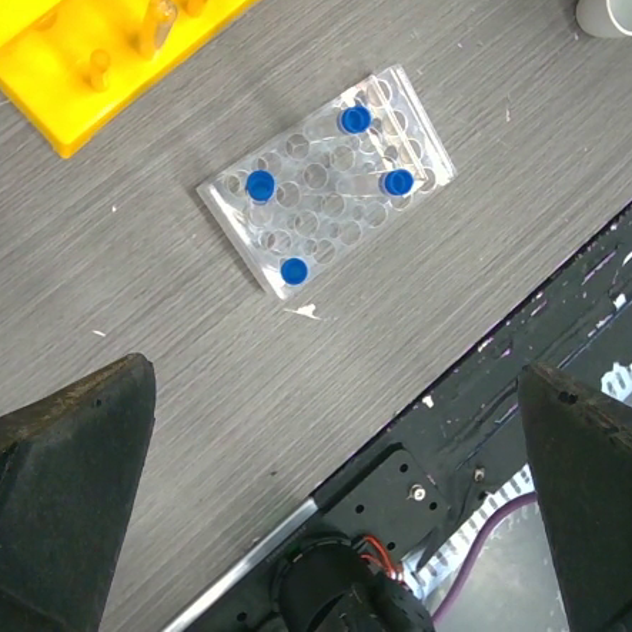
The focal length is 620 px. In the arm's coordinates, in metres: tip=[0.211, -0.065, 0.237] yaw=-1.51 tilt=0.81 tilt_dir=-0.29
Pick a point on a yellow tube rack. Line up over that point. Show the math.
Yellow tube rack: at (79, 32)
Where the gripper would land: (206, 279)
Error right in the picture ≈ -0.062 m
Error up in the picture ≈ 0.128 m
Picture right, in the arm's axes = (cos(yaw), sin(yaw)) = (cos(-1.51), sin(-1.51)) = (0.061, -0.998)
Picture up, in the arm's axes = (-sin(yaw), cos(yaw)) = (0.998, 0.061)
Move = error right × picture right + error up × picture up = -0.062 × (0.061, -0.998) + 0.128 × (0.998, 0.061) = (0.124, 0.070) m
New position = tip + move = (0.211, -0.065) + (0.124, 0.070) = (0.335, 0.005) m
Length of the move = √(0.124² + 0.070²) = 0.142 m
Already lined up (within 0.02 m)? 0.142 ≥ 0.02, so no
